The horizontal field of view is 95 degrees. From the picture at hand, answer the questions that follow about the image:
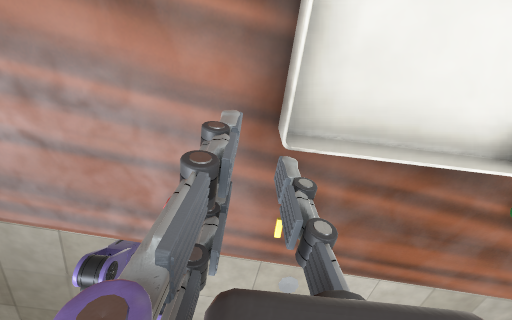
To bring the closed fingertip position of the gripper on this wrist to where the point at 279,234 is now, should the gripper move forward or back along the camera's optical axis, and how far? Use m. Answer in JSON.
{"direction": "forward", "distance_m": 0.024}

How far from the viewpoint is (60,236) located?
1247 mm

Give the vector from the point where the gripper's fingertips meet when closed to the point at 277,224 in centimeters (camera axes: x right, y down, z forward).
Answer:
(1.6, 3.4, 1.9)

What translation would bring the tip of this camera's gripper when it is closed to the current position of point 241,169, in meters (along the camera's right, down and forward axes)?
(-0.014, -0.004, 0.072)

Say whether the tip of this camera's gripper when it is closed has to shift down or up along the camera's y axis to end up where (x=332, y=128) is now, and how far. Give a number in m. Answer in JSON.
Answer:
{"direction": "up", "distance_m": 0.040}

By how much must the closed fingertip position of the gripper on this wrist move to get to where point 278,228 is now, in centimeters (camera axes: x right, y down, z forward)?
(1.6, 3.8, 2.1)

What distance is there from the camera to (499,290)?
0.304 m

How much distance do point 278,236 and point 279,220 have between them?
15 millimetres

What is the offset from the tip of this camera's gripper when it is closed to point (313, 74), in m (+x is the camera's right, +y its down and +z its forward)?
(0.045, -0.080, 0.031)

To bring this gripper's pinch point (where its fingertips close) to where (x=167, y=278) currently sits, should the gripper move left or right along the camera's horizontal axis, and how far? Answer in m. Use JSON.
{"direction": "left", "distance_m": 0.021}

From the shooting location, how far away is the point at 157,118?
0.667ft

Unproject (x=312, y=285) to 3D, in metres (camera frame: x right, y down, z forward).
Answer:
(0.024, 0.053, 0.100)

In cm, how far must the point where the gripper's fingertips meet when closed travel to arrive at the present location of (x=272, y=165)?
7.2

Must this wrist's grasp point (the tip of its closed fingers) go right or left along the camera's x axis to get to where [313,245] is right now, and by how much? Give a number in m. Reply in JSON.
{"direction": "right", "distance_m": 0.025}

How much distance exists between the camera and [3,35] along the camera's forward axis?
0.575ft

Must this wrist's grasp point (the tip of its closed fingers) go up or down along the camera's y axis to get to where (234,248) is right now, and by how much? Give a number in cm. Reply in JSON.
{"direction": "down", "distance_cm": 8.9}

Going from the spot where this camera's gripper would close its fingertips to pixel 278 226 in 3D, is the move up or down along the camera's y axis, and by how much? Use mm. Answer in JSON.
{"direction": "down", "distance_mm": 36}

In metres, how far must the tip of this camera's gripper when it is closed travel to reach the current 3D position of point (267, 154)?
0.068
